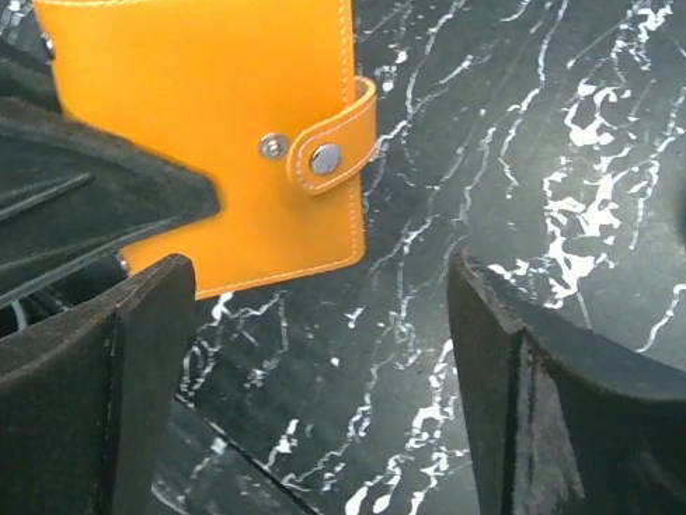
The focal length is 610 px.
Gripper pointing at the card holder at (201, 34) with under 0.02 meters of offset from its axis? No
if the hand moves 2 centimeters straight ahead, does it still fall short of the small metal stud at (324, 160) Yes
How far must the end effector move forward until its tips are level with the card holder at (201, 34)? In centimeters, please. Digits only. 4.5
